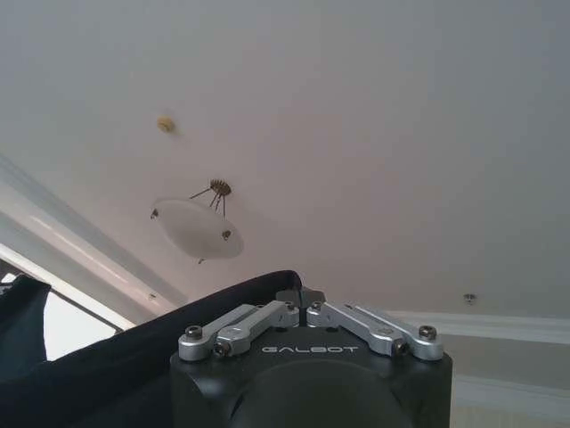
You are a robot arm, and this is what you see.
(1) Point to a ceiling lamp. If it isn't there, say "skip".
Solution: 198,227
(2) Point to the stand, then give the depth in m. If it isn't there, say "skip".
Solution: skip
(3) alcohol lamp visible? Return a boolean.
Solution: False
